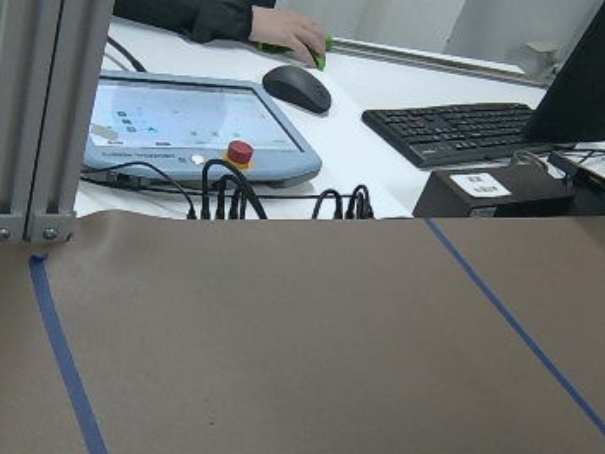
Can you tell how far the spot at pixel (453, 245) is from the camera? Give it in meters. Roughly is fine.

Approx. 0.79 m.

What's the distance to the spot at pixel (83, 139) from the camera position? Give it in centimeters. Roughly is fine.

Approx. 56 cm.

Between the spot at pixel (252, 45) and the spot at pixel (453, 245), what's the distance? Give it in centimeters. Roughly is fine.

Approx. 66 cm.

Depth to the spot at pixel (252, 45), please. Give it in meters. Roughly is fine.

Approx. 1.33 m.

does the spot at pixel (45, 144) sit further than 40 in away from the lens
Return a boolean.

False

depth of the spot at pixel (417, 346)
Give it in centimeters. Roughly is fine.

Approx. 64 cm.

